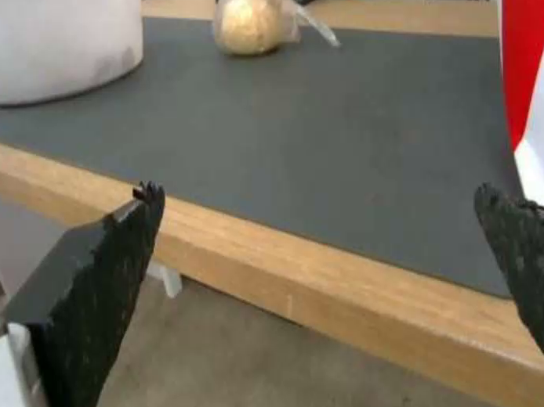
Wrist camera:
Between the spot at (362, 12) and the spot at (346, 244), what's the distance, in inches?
About 21.8 in.
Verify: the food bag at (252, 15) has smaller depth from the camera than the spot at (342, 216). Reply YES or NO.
NO.
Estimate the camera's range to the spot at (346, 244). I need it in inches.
About 9.4 in.
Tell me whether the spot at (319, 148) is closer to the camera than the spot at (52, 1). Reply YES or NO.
YES.
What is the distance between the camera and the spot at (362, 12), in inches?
About 27.4 in.
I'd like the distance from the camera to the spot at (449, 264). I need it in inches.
About 8.6 in.
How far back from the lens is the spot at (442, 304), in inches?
About 8.0 in.
